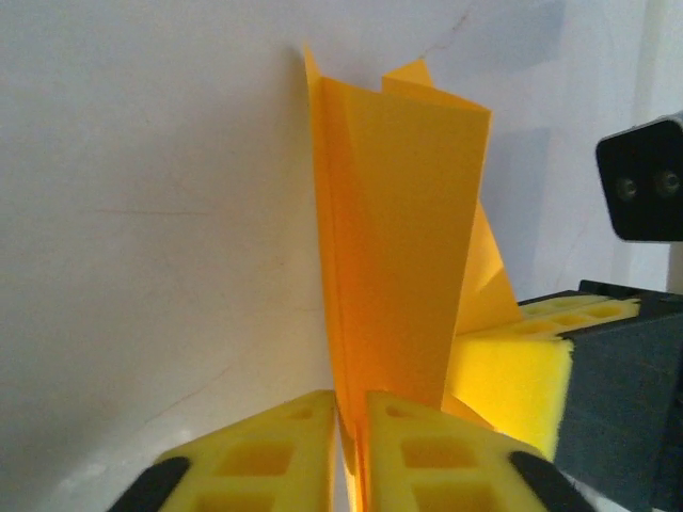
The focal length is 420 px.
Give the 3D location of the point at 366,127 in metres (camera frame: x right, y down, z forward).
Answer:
(0.006, -0.029, 0.097)

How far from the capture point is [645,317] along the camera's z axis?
0.390 feet

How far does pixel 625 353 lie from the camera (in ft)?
0.375

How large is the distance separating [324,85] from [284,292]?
6.0cm

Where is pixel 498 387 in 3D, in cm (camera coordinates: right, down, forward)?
(4.5, 3.8, 12.0)

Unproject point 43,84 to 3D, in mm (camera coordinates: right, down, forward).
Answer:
(-53, -31, 74)

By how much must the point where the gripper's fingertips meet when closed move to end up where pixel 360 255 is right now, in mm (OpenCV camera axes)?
(3, -35, 14)

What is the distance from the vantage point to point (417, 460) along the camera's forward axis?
0.071 m

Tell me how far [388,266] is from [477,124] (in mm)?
38

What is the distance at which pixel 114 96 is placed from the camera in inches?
3.28

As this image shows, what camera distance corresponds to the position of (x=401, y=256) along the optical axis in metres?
0.099

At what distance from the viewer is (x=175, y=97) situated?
3.65 inches

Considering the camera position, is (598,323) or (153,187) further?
(598,323)

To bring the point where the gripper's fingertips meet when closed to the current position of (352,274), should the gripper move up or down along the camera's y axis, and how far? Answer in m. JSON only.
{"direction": "up", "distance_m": 0.030}

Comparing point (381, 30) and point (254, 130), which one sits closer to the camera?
point (254, 130)

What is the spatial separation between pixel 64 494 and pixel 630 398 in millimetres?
140

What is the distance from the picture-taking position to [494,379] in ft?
0.396

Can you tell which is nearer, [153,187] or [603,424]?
[153,187]

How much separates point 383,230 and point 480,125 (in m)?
0.032

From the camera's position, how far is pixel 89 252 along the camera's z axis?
0.083 m

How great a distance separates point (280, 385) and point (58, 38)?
0.327ft

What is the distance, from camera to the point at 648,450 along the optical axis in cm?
11.7

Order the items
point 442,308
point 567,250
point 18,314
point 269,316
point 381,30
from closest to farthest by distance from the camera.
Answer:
point 18,314, point 442,308, point 269,316, point 381,30, point 567,250

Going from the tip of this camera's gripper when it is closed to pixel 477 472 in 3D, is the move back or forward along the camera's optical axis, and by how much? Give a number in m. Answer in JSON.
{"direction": "back", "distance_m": 0.035}

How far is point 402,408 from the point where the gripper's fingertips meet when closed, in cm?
1.8

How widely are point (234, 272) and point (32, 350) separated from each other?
0.046 metres

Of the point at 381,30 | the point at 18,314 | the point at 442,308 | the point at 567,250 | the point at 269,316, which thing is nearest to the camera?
the point at 18,314
